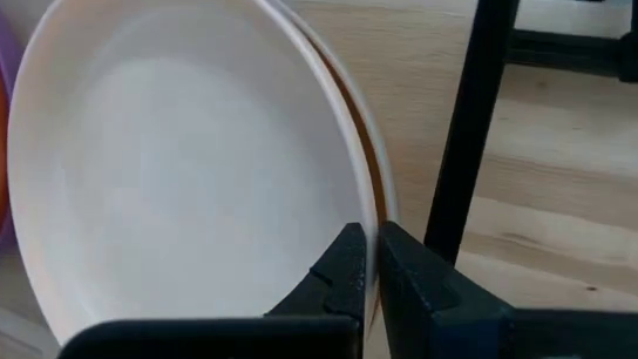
Does the surface at (533,273) fall at a range of less than 44 centimeters from the camera? Yes or no? -> Yes.
Estimate depth: the surface at (582,158). Roughly is fine. Tell me briefly. -> About 25 centimeters from the camera.
Is the surface at (462,122) less than 9 centimeters out from the lens? Yes or no? -> No.
How far would I have to move to get from the surface at (582,158) to the surface at (574,59) in a straight line? Roughly is fine. Tell me briefly. -> ~7 centimeters
How far would I have to move to get from the surface at (609,196) to the surface at (533,273) in a straight line? Roughly is fine. Tell me briefly. -> Around 7 centimeters, point to point.
What's the camera's distance to the surface at (574,59)? Roughly is fine. Tell me briefly. -> Somewhere near 24 centimeters.
